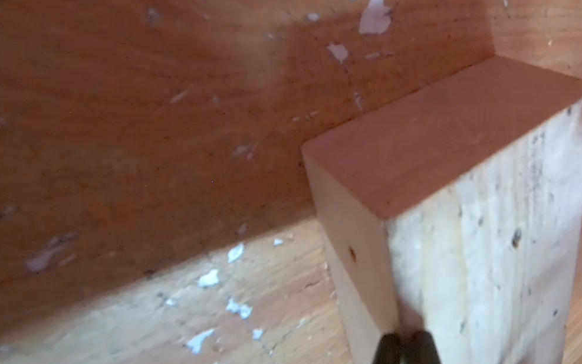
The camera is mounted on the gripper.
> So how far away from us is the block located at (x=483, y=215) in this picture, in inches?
Looks like 3.5 in.
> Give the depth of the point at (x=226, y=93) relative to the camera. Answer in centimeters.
The camera is 9.4 cm from the point at (x=226, y=93).
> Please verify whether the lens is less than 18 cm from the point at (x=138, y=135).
yes
